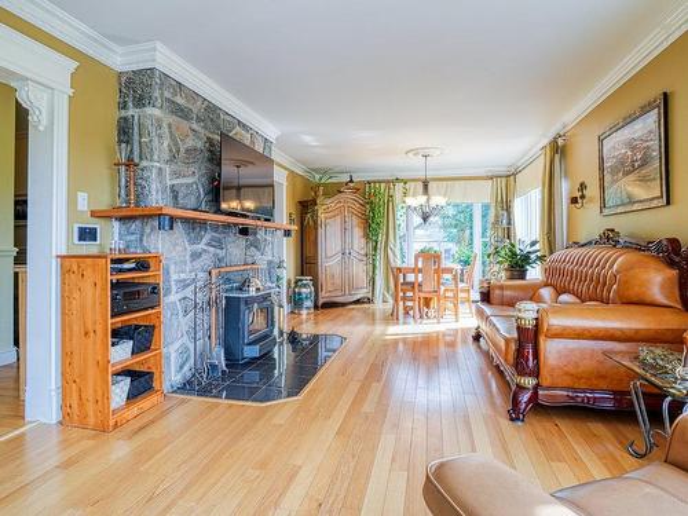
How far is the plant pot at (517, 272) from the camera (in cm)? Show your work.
Opposite edges: (504, 271), (527, 274)
Actual span ≈ 29.5 cm
Span in the image = sqrt((527 - 504)^2 + (274 - 271)^2) = 23 px
Focal length ≈ 410 px
Depth = focal length * actual span / span in the image = 410 * 29.5 / 23 = 525.9 cm
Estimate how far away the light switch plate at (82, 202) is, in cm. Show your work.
Opposite edges: (82, 191), (82, 211)
Actual span ≈ 12.9 cm
Span in the image = 211 - 191 = 20 px
Depth = focal length * actual span / span in the image = 410 * 12.9 / 20 = 264.4 cm
